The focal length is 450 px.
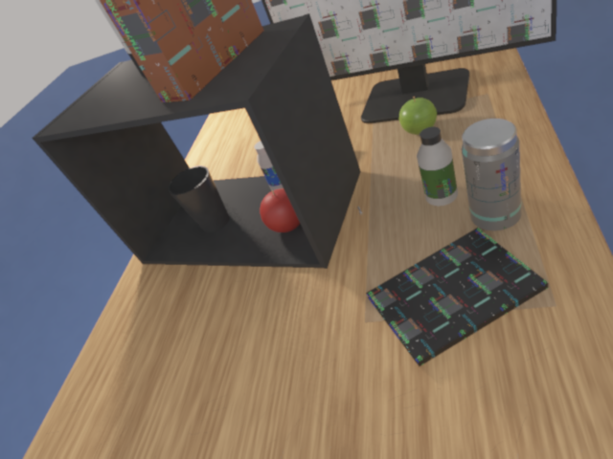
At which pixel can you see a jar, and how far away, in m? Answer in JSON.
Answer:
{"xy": [492, 173], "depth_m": 0.570}

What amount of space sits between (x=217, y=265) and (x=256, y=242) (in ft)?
0.264

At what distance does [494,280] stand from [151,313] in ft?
1.809

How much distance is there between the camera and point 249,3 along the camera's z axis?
64.6cm

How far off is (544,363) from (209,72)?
0.542m

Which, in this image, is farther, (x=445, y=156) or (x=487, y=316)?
(x=445, y=156)

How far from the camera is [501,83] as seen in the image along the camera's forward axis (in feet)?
2.980

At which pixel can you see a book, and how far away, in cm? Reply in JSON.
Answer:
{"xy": [454, 295], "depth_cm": 57.9}

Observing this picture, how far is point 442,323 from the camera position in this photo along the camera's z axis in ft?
1.823

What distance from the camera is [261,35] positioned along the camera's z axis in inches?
26.27

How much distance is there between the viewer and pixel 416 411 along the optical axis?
0.503 m

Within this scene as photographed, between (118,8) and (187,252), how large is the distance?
1.464ft

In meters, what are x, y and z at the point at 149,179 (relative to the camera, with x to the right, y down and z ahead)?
(-0.313, -0.100, 0.892)

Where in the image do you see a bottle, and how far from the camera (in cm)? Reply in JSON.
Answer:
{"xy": [437, 167], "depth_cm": 66.8}

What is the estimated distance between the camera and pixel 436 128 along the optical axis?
659 mm

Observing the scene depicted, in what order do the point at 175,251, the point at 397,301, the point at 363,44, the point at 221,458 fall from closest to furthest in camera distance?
1. the point at 221,458
2. the point at 397,301
3. the point at 175,251
4. the point at 363,44

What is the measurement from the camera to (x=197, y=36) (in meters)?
0.574

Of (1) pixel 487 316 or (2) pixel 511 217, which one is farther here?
(2) pixel 511 217

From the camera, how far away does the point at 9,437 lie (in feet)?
5.406

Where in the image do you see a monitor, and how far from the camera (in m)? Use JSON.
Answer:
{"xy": [417, 42], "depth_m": 0.889}

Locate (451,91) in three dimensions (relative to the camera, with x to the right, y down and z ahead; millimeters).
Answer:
(303, -289, 932)
